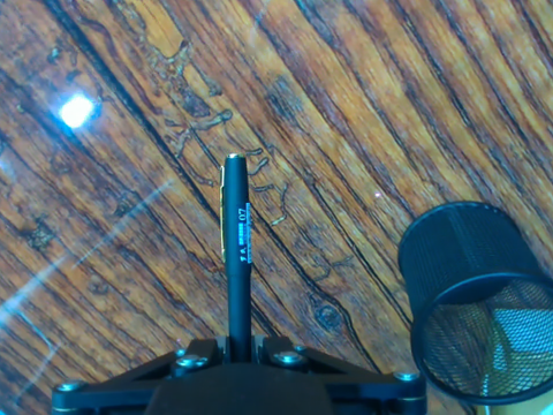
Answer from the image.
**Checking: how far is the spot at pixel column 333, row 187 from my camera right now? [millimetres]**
Approximately 367 millimetres

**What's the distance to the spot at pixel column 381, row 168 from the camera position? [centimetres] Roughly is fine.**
Approximately 36 centimetres

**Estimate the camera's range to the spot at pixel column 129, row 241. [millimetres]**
Approximately 400 millimetres

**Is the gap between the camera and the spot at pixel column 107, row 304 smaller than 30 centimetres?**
Nope

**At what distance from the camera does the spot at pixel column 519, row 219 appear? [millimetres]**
Approximately 365 millimetres

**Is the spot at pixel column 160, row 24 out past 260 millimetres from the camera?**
Yep

